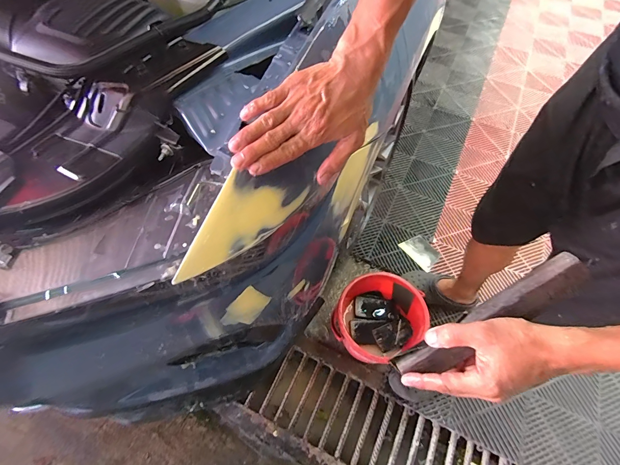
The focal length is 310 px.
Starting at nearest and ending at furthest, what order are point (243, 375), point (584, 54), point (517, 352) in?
point (517, 352) → point (243, 375) → point (584, 54)

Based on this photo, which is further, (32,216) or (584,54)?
(584,54)

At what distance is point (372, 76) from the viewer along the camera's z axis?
13.85 inches

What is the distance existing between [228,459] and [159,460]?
190mm

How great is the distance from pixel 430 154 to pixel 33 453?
179.4 cm

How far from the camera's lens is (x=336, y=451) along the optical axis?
90.5 centimetres

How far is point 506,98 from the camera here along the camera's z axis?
174.6 cm

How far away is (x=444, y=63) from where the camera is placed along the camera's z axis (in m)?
1.901

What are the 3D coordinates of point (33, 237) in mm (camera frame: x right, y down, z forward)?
(-342, 7, 386)

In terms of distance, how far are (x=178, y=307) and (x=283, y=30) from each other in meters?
0.459

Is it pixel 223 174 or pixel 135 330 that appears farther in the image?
pixel 135 330

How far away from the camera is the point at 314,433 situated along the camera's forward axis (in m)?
0.933

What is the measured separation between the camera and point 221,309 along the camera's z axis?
0.474 m

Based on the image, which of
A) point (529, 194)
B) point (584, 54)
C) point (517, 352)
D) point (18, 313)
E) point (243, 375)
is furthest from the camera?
point (584, 54)

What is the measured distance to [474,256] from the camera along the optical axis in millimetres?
856

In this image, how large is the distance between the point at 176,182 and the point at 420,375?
1.293 ft

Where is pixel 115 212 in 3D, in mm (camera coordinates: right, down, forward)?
(-252, -25, 404)

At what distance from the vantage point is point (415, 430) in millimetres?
926

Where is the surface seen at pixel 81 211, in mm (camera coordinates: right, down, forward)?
(-297, -27, 404)

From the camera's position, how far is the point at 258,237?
0.396 m

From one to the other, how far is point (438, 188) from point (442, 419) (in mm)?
906

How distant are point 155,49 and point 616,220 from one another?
701 millimetres

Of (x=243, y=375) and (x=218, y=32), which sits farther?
(x=243, y=375)
